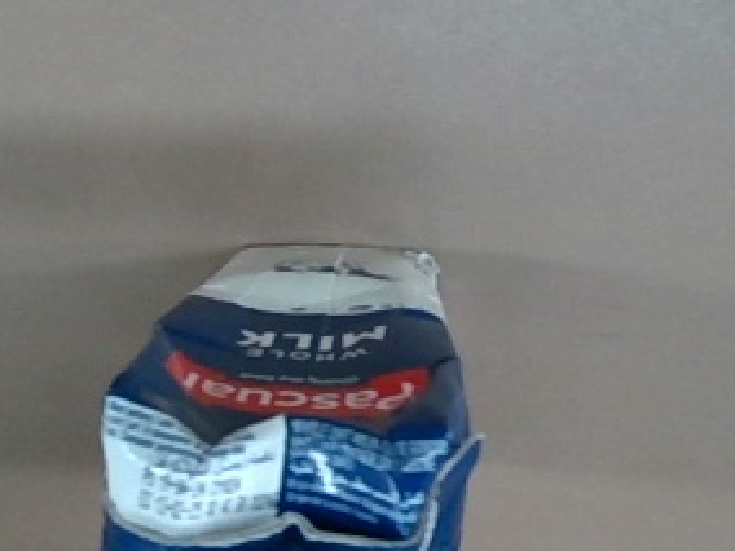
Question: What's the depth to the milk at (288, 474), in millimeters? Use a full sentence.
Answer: In this image, the depth of the milk at (288, 474) is roughly 181 millimeters.

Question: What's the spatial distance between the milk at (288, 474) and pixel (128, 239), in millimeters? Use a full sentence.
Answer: In the real scene, the milk at (288, 474) and pixel (128, 239) are separated by 207 millimeters, point to point.

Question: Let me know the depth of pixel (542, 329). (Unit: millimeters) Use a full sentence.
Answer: Pixel (542, 329) has a depth from the camera of 375 millimeters.

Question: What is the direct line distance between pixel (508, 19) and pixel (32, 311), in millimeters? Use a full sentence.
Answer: The real-world distance between pixel (508, 19) and pixel (32, 311) is approximately 204 millimeters.

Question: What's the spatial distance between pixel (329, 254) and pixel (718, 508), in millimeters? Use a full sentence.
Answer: Measured point to point, pixel (329, 254) and pixel (718, 508) are 185 millimeters apart.

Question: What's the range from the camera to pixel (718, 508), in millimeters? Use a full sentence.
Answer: The camera is separated from pixel (718, 508) by 390 millimeters.

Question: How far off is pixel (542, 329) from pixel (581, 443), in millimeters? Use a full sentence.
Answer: The vector from pixel (581, 443) to pixel (542, 329) has a length of 48 millimeters.

